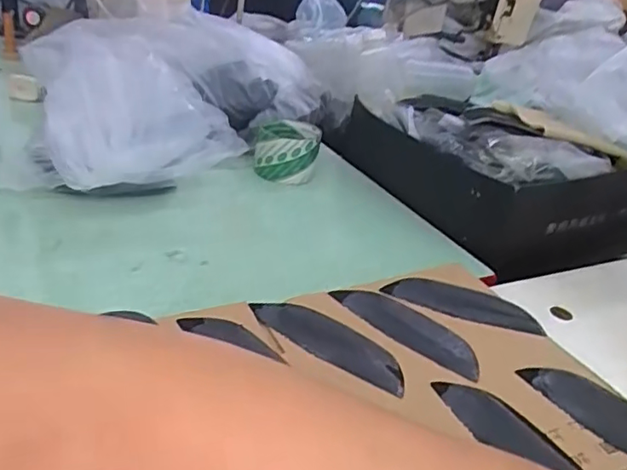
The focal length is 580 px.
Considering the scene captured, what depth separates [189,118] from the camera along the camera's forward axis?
2.015ft

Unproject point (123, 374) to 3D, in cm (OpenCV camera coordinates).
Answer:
(-7.1, 5.2, 21.2)

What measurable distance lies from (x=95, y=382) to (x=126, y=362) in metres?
0.01

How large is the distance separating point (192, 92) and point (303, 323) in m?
0.42

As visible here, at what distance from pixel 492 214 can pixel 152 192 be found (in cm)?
38.3

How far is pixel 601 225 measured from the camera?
69.2cm

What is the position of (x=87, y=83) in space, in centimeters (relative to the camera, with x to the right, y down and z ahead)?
(-26.0, -17.5, 64.8)

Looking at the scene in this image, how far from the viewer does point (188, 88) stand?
76.1 cm

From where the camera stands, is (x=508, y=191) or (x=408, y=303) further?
(x=508, y=191)

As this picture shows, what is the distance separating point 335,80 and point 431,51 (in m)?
0.18

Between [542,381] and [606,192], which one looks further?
[606,192]

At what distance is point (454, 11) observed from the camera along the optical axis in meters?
1.35

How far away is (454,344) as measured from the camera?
475mm

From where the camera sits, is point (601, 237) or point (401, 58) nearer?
point (601, 237)

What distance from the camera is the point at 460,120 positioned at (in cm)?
68.9

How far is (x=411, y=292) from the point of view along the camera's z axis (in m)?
0.53

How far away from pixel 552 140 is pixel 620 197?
0.11 m

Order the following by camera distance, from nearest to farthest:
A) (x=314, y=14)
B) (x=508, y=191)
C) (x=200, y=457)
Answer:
(x=200, y=457) < (x=508, y=191) < (x=314, y=14)

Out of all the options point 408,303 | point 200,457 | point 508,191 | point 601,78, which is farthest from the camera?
point 601,78

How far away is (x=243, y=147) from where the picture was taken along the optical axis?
0.76 meters

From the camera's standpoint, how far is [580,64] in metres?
0.70

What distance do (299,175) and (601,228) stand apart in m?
0.37

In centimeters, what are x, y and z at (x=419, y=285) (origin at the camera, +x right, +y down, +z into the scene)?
(9.7, 4.7, 53.6)
